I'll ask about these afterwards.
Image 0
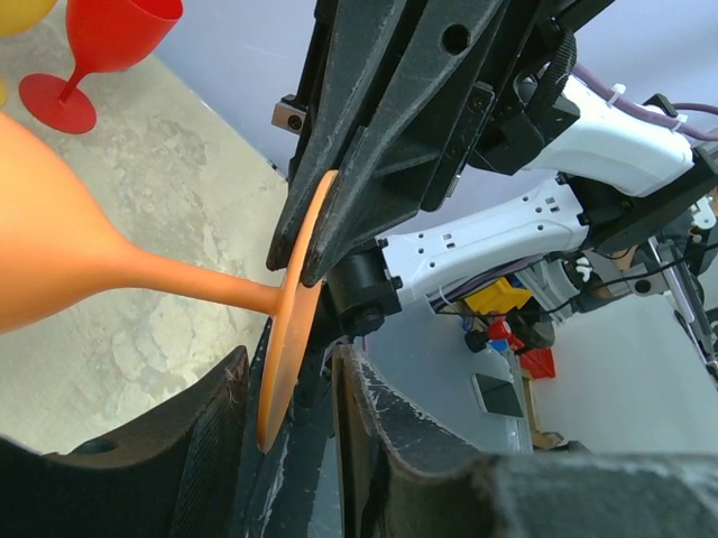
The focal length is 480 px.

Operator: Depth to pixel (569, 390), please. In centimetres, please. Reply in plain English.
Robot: Along the camera's viewing axis, pixel (569, 390) is 285.6 centimeters out.
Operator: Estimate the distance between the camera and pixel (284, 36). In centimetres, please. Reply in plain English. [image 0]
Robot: From the look of it, pixel (284, 36) is 64.8 centimeters from the camera.
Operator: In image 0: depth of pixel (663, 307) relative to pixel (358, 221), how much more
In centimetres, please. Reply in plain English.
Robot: Depth-wise, pixel (663, 307) exceeds pixel (358, 221) by 271.0 centimeters.
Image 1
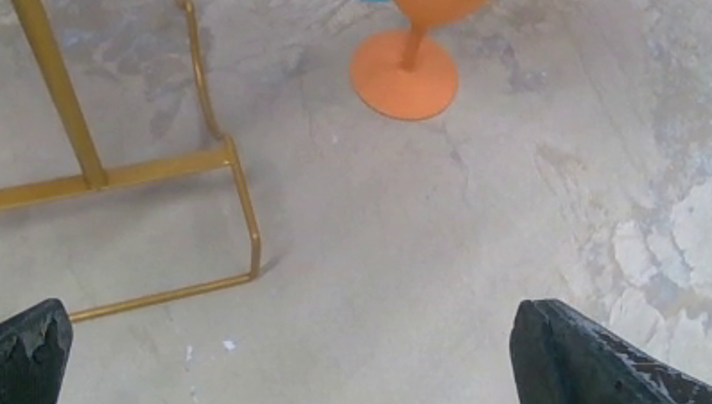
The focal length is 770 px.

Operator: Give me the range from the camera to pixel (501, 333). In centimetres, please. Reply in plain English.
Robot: The camera is separated from pixel (501, 333) by 44.6 centimeters.
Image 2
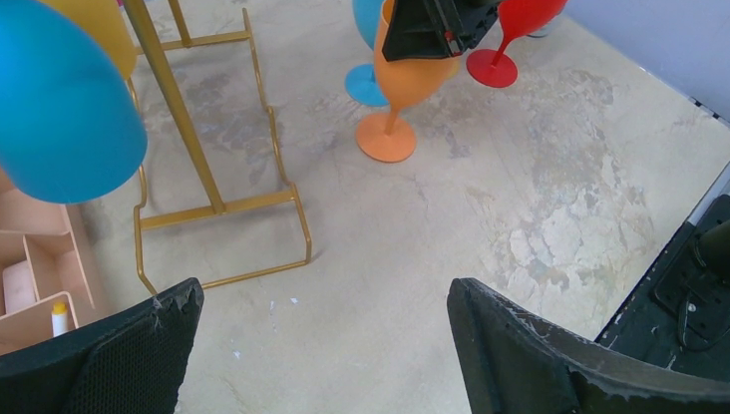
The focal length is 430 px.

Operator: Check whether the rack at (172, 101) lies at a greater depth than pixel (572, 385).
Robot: yes
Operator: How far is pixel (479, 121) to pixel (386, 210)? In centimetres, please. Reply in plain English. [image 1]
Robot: The distance separating pixel (479, 121) and pixel (386, 210) is roughly 9.6 centimeters.
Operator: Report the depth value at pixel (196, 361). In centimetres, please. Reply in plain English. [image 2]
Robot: Pixel (196, 361) sits 37.6 centimeters from the camera.
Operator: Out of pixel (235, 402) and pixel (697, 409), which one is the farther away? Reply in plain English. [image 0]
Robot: For pixel (235, 402) versus pixel (697, 409), the deeper object is pixel (697, 409).
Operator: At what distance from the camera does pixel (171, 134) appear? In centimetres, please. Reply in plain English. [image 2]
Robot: The photo places pixel (171, 134) at a depth of 49.1 centimeters.
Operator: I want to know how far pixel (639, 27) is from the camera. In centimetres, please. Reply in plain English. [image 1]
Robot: The distance from the camera to pixel (639, 27) is 57.4 centimeters.
